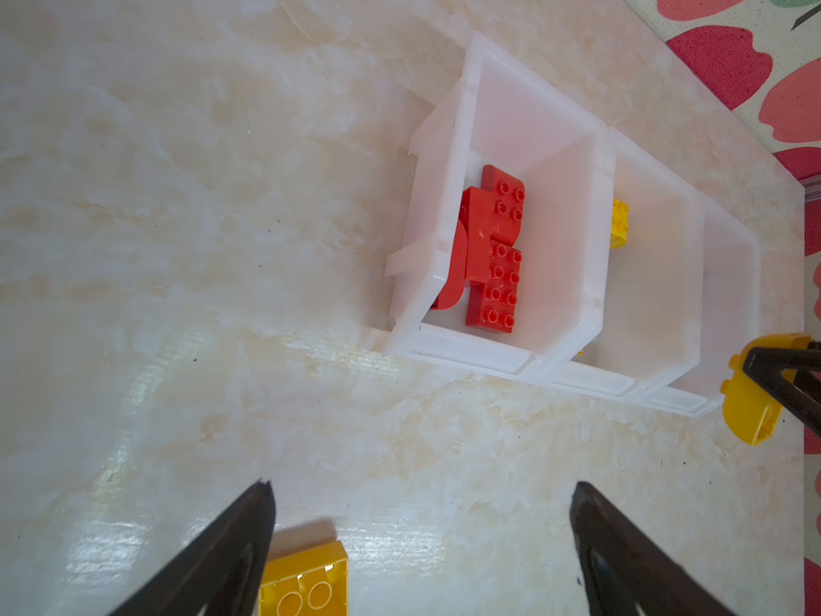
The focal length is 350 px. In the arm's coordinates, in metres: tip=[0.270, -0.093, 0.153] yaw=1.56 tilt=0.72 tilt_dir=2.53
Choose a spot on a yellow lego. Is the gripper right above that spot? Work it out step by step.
Yellow lego: at (304, 580)
Spot straight below the gripper: (319, 410)
Offset right in the picture ≈ -0.009 m
Offset up in the picture ≈ -0.081 m
Picture right, in the arm's axes = (cos(yaw), sin(yaw)) = (cos(1.56), sin(1.56)) = (0.011, 1.000)
Picture up, in the arm's axes = (-sin(yaw), cos(yaw)) = (-1.000, 0.011)
Move = offset right × picture right + offset up × picture up = -0.009 × (0.011, 1.000) + (-0.081) × (-1.000, 0.011) = (0.081, -0.010) m
Goal = tip + move = (0.270, -0.093) + (0.081, -0.010) = (0.351, -0.103) m
Distance to move = √(0.081² + (-0.010)²) = 0.082 m
Lined up (within 0.02 m)? 0.082 ≥ 0.02, so no
